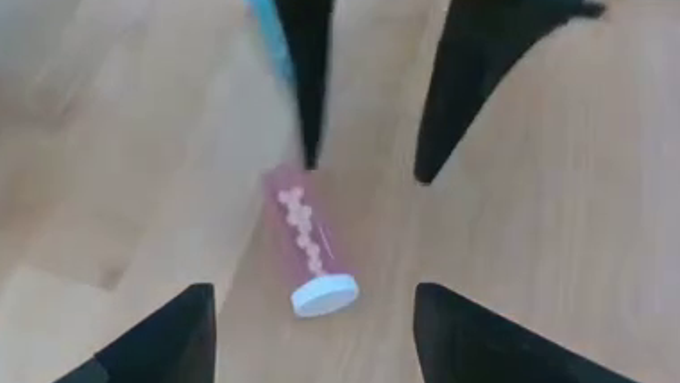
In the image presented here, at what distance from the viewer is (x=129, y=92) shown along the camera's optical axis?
287mm

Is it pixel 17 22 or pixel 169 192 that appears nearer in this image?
pixel 169 192

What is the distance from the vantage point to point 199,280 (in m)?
0.244

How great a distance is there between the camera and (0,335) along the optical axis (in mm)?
224

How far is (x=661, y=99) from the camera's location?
31.3 cm

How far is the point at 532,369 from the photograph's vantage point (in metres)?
0.074

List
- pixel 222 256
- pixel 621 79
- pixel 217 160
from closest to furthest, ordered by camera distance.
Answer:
pixel 222 256 → pixel 217 160 → pixel 621 79

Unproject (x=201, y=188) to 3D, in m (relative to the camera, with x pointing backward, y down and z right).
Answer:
(-0.265, -0.001, -0.065)

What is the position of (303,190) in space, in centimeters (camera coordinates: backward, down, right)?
(-26.7, 0.0, -1.8)

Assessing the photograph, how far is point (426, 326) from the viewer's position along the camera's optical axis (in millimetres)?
102

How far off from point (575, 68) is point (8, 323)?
0.299m

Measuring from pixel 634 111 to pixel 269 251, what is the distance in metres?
0.195

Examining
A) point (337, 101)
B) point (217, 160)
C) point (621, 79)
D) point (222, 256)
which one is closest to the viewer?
point (222, 256)

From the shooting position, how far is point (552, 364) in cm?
7.5

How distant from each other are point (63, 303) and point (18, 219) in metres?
0.049

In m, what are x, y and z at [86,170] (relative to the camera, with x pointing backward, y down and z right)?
(-0.264, -0.010, -0.121)

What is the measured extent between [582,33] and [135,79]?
0.239 meters

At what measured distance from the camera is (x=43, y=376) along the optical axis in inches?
8.58

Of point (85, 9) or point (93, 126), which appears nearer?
point (93, 126)

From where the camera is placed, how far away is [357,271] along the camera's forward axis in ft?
0.832

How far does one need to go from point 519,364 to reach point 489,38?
14.0cm

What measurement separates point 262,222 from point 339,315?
0.054 m

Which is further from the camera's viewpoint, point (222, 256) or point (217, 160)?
point (217, 160)
